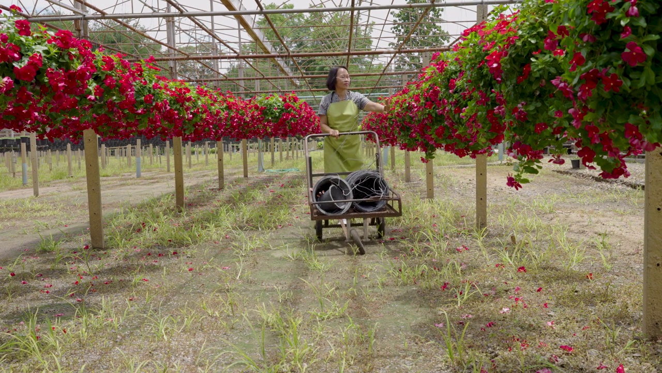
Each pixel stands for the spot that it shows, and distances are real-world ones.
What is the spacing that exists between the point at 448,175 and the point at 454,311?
9.57m

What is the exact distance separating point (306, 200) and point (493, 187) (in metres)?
3.76

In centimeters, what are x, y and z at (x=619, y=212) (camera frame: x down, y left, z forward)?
(32, -356, 618)

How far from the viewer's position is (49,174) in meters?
15.5

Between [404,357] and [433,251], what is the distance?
89.9 inches

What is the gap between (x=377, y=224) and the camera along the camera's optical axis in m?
5.75

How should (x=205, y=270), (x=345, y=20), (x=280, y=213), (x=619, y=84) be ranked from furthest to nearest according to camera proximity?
(x=345, y=20), (x=280, y=213), (x=205, y=270), (x=619, y=84)

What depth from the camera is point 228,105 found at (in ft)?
34.6

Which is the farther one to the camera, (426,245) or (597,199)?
(597,199)

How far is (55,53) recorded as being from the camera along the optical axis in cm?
353

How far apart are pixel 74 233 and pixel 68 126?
2.21 meters

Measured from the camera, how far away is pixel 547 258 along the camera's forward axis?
4.08 m

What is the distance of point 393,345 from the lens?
2715 millimetres

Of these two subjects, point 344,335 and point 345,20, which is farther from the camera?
point 345,20

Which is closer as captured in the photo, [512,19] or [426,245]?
[512,19]

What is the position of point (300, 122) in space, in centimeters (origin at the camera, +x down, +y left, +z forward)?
(-167, 78, 1295)

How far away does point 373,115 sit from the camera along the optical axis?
47.5 ft

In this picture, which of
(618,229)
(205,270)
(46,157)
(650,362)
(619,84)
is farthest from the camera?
(46,157)

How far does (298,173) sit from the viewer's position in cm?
1655

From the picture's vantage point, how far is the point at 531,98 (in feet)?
7.61

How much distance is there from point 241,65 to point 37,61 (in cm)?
1289

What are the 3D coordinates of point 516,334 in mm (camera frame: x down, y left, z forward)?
(803, -1005, 2707)

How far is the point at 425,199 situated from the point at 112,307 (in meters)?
5.41
